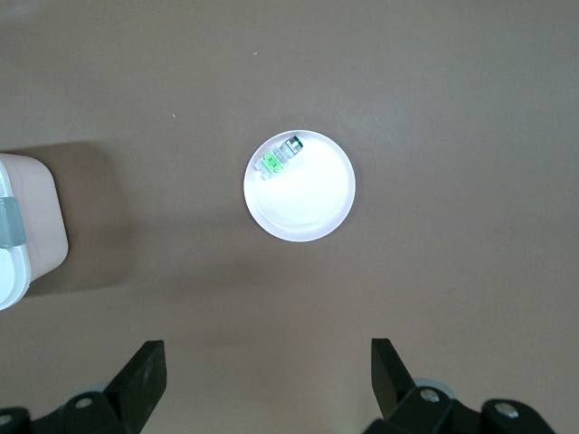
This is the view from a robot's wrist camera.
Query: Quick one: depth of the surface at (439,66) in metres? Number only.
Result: 0.57
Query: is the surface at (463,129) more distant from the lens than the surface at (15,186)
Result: yes
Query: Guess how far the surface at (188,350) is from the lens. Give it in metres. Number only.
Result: 0.64
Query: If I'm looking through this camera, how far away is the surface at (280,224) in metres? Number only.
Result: 0.60
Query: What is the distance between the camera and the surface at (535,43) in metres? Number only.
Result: 0.56
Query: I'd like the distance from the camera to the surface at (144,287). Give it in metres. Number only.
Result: 0.63
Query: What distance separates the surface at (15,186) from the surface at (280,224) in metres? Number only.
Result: 0.39
